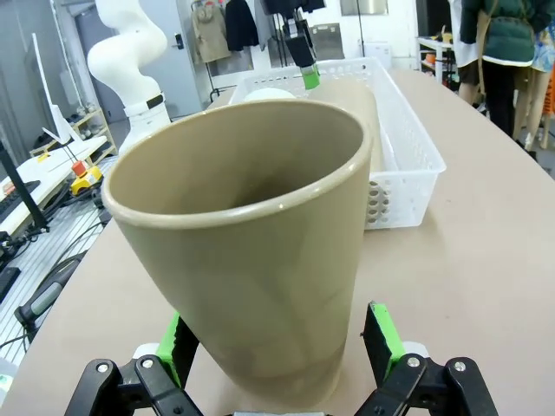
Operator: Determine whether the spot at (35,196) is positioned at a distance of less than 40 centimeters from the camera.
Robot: no
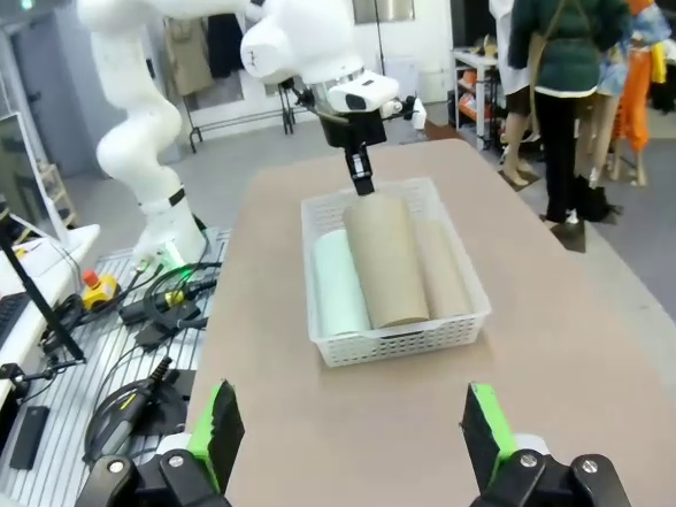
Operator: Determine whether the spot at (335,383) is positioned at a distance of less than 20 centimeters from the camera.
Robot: no
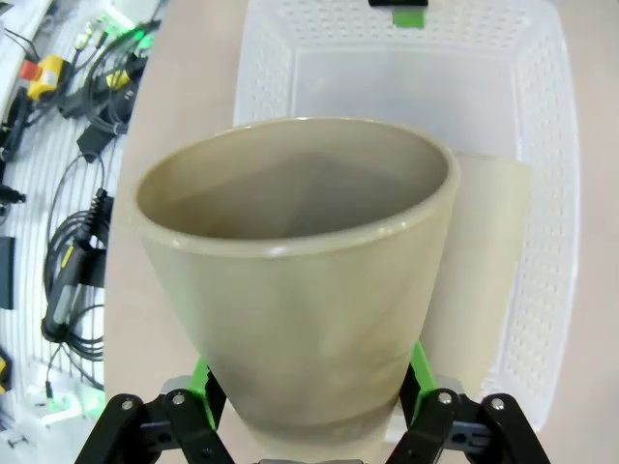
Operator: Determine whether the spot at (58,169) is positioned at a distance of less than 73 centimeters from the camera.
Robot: yes
